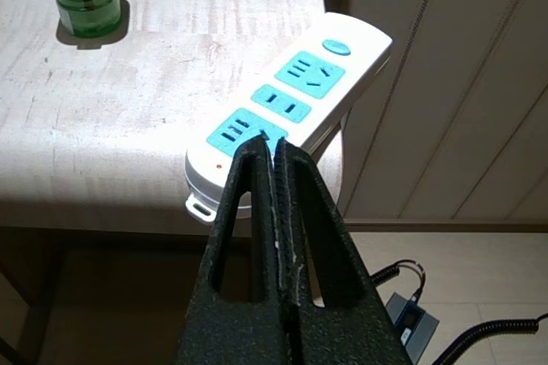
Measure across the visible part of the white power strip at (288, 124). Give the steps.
Real size ≈ 5.6 cm
Endpoints: (250, 80), (311, 151)
Apparent size = √((311 - 250)² + (151 - 80)²) = 94 px
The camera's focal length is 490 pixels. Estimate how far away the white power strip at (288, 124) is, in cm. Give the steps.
Depth = focal length × real size / apparent size = 490 × 5.6 / 94 = 29.2 cm
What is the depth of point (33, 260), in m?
0.948
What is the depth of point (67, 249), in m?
1.052
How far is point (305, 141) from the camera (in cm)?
25.7
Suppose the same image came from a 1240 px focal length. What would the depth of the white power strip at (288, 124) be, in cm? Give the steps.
Depth = focal length × real size / apparent size = 1240 × 5.6 / 94 = 73.9 cm
